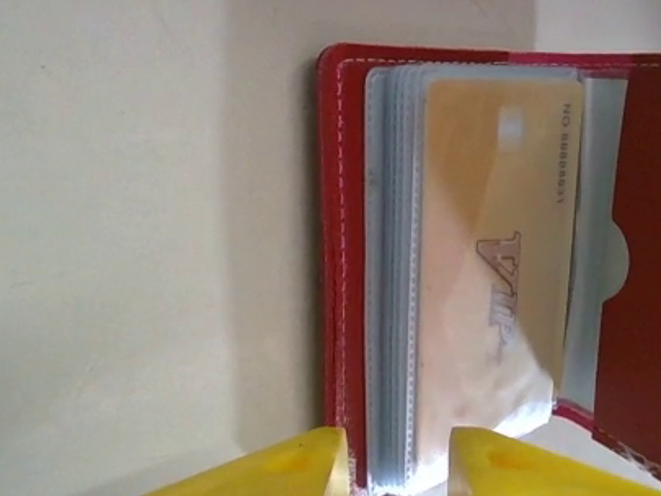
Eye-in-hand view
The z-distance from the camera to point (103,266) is eleven centimetres.
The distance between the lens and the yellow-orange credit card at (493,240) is fourteen centimetres.
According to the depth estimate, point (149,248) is eleven centimetres from the camera.
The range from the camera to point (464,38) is fourteen centimetres.
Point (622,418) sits sixteen centimetres from the camera.
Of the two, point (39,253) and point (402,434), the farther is point (402,434).
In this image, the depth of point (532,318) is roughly sixteen centimetres.
